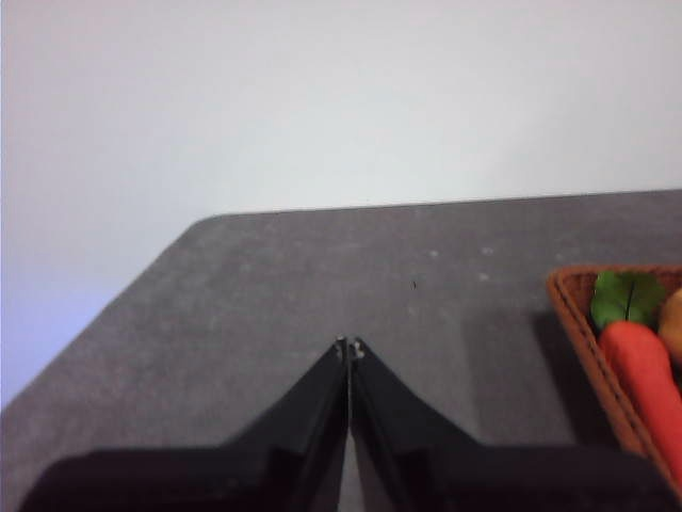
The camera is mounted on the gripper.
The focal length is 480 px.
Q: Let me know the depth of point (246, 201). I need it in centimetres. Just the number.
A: 78.4
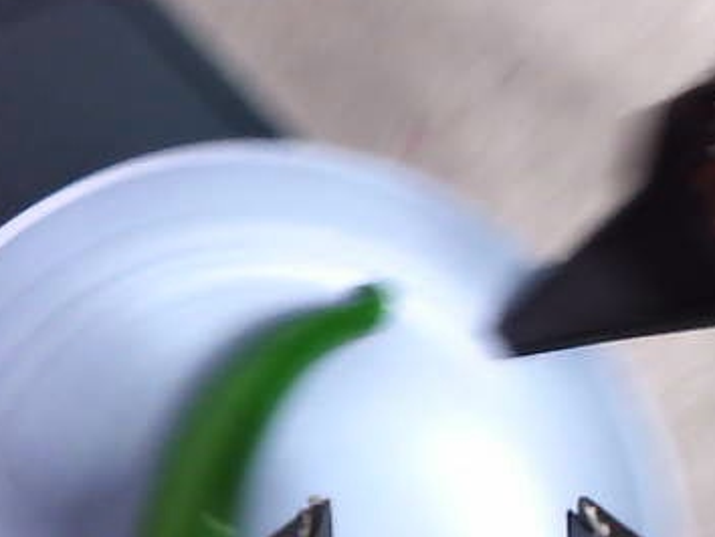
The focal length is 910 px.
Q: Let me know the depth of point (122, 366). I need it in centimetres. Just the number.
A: 26.3
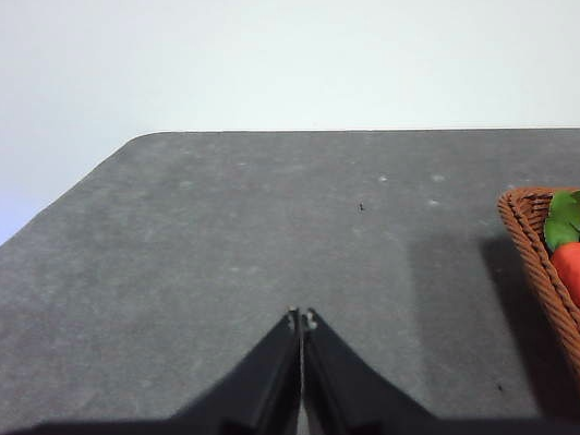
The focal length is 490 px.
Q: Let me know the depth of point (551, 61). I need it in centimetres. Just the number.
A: 69.1
